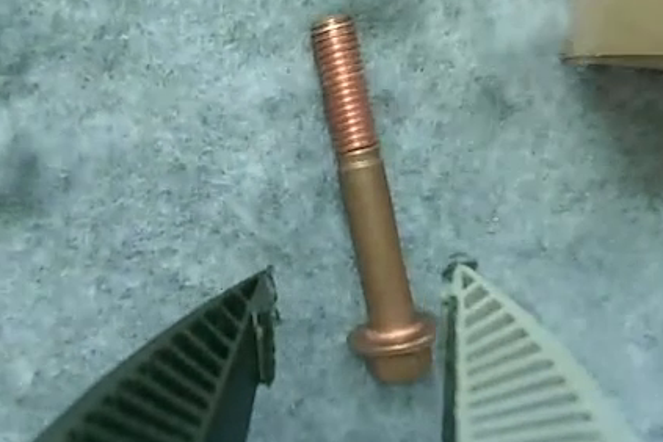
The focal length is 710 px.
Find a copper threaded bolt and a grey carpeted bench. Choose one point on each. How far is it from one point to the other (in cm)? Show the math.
Copper threaded bolt: at (364, 182), depth ≈ 14.4 cm
Grey carpeted bench: at (33, 49), depth ≈ 13.6 cm
Offset across the image ≈ 6.9 cm
Depth offset = 14.4 − 13.6 = 0.8 cm
Straight-line distance = √(offset across the image² + depth offset²) = √(6.9² + 0.8²) = 6.9 cm
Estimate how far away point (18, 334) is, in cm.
14.3
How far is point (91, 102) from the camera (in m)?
0.139
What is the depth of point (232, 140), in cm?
14.5
